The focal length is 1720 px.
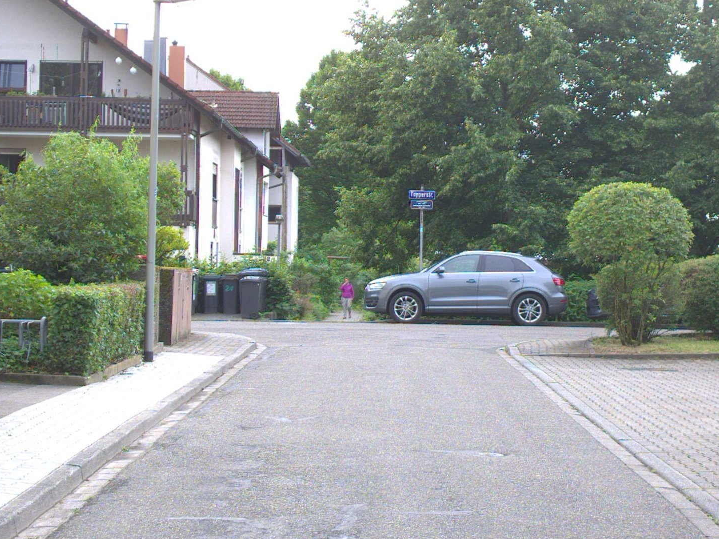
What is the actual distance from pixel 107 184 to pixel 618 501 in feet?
40.3

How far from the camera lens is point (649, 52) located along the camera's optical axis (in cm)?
4030

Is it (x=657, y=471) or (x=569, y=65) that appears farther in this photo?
(x=569, y=65)

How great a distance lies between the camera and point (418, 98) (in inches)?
1538

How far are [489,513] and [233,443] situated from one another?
3.82m

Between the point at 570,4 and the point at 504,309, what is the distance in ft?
28.9

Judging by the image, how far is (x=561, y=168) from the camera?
133 feet

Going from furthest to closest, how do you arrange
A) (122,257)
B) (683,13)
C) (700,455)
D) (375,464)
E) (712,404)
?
1. (683,13)
2. (122,257)
3. (712,404)
4. (700,455)
5. (375,464)

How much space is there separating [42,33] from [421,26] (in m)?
17.0

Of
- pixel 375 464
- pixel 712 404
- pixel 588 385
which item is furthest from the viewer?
pixel 588 385

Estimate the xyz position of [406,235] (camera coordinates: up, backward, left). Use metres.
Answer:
(0.89, -45.30, -1.25)

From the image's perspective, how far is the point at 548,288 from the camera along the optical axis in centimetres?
3594

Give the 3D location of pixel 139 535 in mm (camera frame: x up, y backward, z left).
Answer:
(-1393, -9052, 1159)

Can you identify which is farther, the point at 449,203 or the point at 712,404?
the point at 449,203

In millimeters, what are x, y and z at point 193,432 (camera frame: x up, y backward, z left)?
(-1343, -14241, 1381)

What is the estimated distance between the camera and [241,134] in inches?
2465

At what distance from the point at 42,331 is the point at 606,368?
324 inches

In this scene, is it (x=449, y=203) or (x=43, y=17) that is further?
(x=43, y=17)

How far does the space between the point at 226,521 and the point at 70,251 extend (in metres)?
11.8

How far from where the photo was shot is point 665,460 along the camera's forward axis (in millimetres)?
12787

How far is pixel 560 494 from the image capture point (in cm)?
1077

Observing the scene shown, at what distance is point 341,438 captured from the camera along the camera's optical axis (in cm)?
1354

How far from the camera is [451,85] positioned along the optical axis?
127ft
